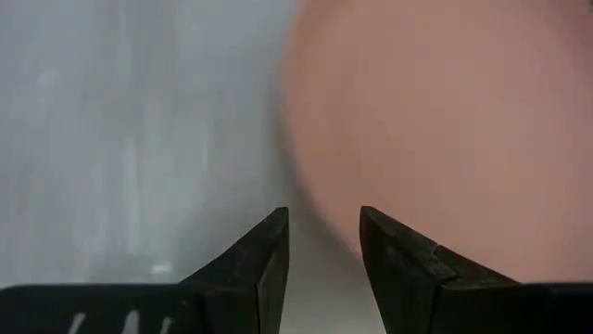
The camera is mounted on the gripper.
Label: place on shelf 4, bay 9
Now find how far pixel x=233, y=33 is from the spot at pixel x=445, y=122. (in m) Roughly is fine.
0.11
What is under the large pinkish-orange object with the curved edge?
A grey surface
For this image, determine the depth of the spot at pixel x=445, y=122. (in m) Roughly is fine.
0.15
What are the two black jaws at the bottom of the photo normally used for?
Gripping and holding objects
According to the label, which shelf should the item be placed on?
The item should be placed on shelf 4.
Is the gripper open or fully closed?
Open
